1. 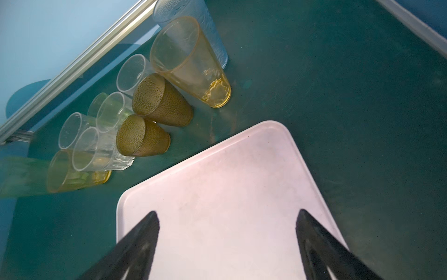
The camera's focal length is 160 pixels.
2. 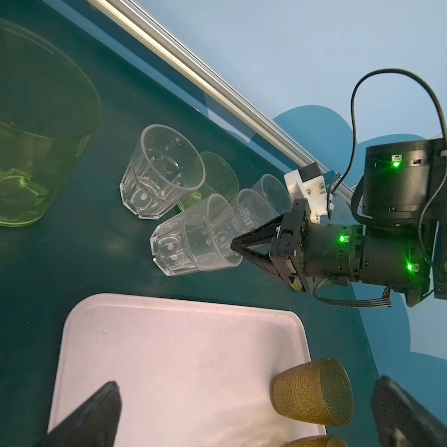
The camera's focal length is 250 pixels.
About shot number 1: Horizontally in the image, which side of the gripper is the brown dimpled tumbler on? left
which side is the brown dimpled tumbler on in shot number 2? right
